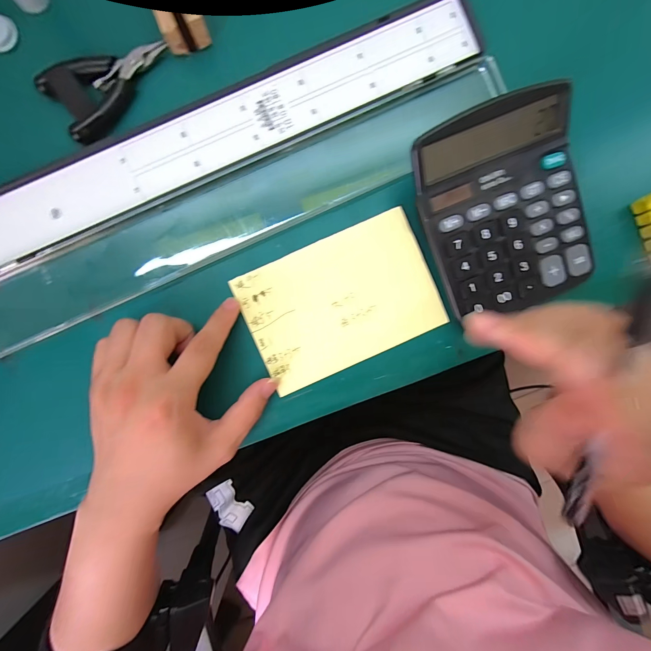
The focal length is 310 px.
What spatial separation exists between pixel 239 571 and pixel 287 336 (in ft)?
1.168

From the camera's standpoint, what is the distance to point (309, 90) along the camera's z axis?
0.799 ft

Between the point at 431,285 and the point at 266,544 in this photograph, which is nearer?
the point at 431,285

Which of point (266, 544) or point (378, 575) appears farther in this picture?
point (266, 544)

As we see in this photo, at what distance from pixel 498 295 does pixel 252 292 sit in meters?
0.192

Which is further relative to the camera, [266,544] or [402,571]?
[266,544]

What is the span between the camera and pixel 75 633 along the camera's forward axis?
0.214m

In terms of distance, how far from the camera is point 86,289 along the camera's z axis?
24.6 cm

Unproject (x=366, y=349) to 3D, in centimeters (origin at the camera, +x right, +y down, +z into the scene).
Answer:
(3.3, 1.9, 25.4)

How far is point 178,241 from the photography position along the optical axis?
24.6cm

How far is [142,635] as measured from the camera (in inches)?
9.13

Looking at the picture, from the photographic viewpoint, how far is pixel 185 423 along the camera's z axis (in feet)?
0.675

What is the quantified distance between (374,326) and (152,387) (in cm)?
16.5

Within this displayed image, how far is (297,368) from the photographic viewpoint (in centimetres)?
25.3

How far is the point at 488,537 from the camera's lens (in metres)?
0.267

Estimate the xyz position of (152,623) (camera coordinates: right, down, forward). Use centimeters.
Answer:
(-13.3, 22.9, 24.1)

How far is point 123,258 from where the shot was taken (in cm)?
24.4

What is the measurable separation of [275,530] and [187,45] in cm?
47.6

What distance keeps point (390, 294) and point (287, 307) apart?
0.085 m

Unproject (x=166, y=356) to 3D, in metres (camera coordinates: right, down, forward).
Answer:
(-0.109, 0.021, 0.216)
